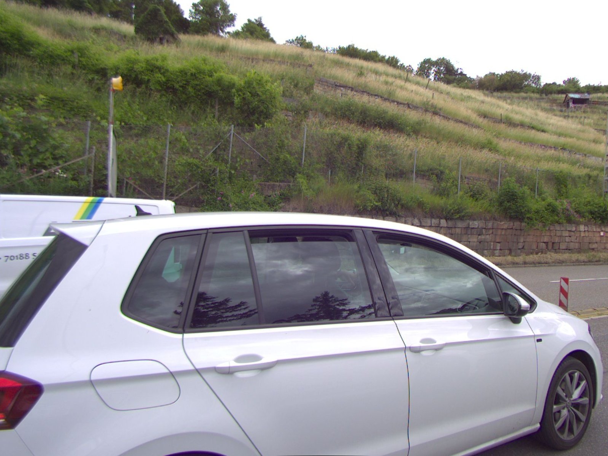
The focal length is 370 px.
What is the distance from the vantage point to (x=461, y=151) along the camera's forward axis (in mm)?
19672

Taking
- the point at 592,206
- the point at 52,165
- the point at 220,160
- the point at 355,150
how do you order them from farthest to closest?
the point at 592,206 → the point at 355,150 → the point at 220,160 → the point at 52,165

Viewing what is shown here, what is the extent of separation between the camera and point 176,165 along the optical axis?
11.4 metres

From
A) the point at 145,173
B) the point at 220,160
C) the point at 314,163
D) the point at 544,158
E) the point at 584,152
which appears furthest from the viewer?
the point at 584,152

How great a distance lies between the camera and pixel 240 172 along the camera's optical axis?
41.8 ft

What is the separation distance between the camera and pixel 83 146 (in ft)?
34.1

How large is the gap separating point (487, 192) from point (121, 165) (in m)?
14.7

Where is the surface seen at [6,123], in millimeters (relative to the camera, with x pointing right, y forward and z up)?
(-7302, 9667, 2468)

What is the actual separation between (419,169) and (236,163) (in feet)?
27.3

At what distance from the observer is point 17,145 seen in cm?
958

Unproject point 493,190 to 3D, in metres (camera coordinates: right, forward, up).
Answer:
(8.48, 16.31, 1.60)

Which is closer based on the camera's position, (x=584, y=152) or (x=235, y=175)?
(x=235, y=175)

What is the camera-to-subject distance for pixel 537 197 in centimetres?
1761

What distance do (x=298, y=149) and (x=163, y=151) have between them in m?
4.48

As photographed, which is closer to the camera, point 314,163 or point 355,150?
point 314,163

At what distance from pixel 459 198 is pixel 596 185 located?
10.8 metres

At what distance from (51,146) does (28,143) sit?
1.49 ft

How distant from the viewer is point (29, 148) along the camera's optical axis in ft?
32.0

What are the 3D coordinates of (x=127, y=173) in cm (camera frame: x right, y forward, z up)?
(-499, 1095, 149)

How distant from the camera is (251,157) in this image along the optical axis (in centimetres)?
1375

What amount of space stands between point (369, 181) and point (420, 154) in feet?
15.8

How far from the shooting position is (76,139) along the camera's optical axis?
411 inches
